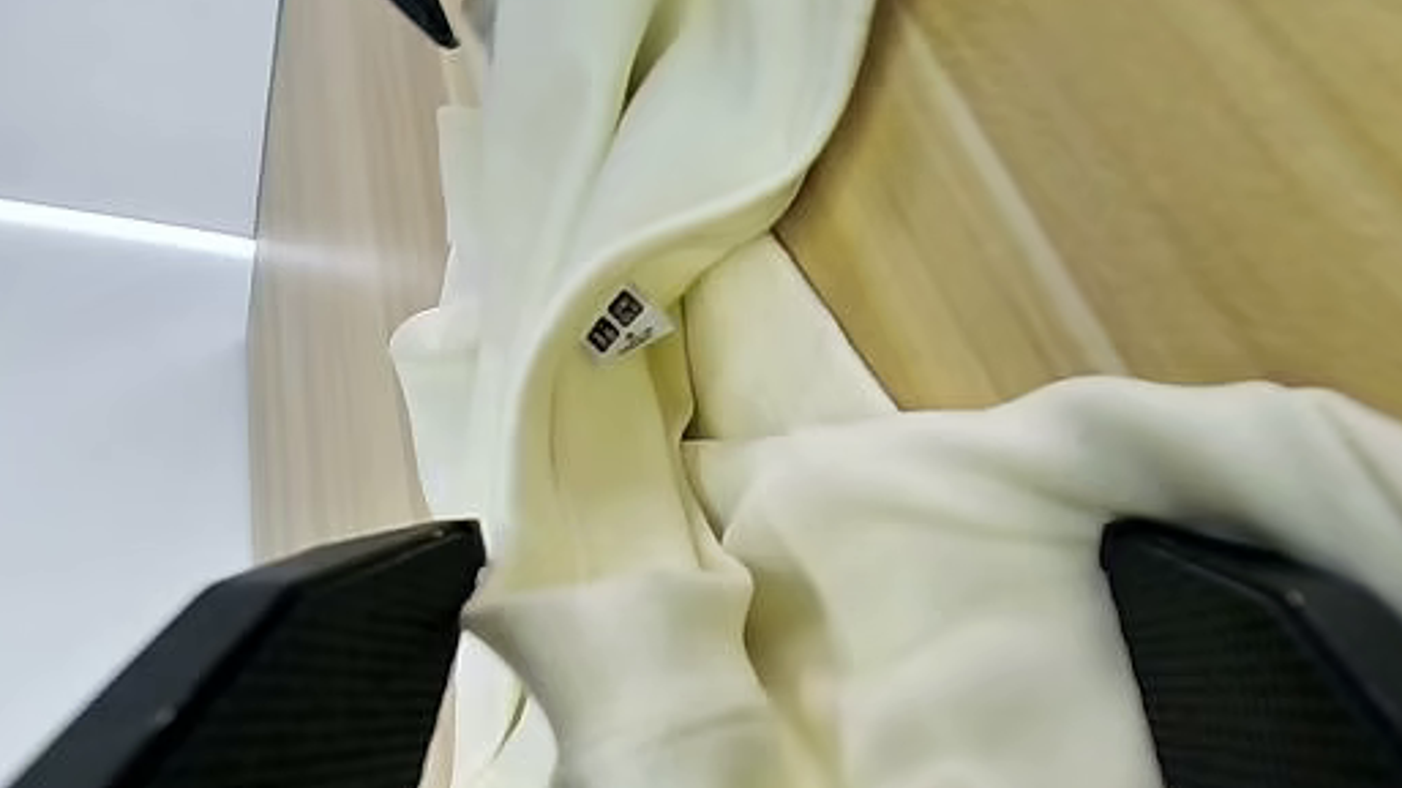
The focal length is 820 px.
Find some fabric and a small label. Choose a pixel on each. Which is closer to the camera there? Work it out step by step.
Fabric: pixel (825, 762), depth ≈ 10.0 cm
Small label: pixel (631, 323), depth ≈ 14.3 cm
Compare the depths: 10.0 < 14.3
Closer: fabric
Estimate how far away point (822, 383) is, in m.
0.130
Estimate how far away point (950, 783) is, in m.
0.092
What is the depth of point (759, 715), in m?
0.100
